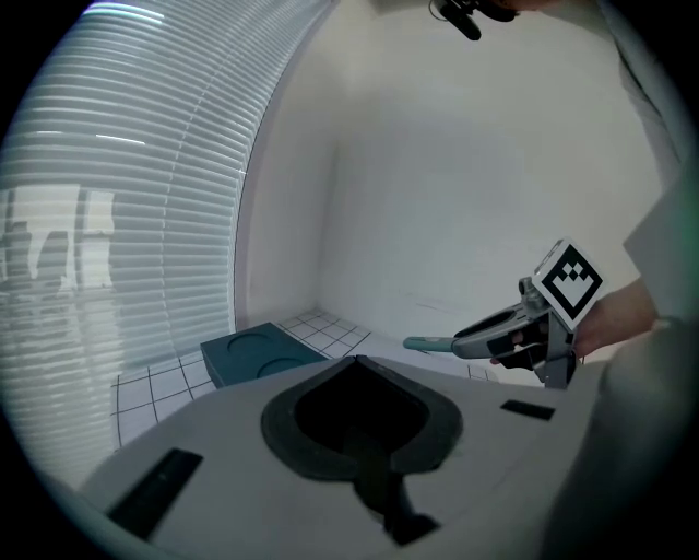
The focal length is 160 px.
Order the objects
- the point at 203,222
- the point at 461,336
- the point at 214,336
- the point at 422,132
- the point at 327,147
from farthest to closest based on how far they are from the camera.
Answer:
the point at 327,147 > the point at 422,132 > the point at 214,336 > the point at 203,222 > the point at 461,336

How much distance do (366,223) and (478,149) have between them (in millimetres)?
396

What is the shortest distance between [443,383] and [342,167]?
2.083 ft

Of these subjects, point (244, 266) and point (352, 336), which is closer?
point (244, 266)

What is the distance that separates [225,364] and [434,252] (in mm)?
490

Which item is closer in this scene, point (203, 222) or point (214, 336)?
point (203, 222)

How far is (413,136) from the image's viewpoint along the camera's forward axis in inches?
15.34

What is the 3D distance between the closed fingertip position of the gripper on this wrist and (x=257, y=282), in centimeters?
36.9

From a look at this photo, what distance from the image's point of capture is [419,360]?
14.79 inches

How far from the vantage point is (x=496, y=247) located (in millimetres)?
325

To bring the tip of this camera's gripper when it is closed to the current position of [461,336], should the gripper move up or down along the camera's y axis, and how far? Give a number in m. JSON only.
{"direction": "down", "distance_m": 0.026}

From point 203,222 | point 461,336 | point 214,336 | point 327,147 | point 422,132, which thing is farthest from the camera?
point 327,147

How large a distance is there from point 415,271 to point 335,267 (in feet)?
0.852

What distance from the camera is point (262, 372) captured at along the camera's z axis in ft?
0.640

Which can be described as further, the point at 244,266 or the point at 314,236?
the point at 314,236

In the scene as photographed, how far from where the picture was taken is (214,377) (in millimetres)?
180

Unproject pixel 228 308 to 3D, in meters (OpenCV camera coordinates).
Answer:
(-0.302, 0.075, 0.350)

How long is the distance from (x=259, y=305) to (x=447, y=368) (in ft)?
1.657

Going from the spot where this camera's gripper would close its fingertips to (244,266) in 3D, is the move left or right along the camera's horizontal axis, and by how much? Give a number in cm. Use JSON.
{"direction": "left", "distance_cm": 25.8}

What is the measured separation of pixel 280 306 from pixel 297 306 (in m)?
0.071

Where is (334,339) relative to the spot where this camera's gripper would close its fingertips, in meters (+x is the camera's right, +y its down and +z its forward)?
(-0.052, 0.112, 0.320)

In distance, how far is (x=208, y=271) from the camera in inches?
11.78

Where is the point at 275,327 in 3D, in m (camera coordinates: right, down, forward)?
(-0.155, 0.101, 0.316)

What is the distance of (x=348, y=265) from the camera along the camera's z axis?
0.529 meters

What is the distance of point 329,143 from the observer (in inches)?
18.77

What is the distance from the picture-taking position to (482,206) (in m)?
0.331

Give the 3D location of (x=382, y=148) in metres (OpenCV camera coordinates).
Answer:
(0.102, -0.416, 0.439)
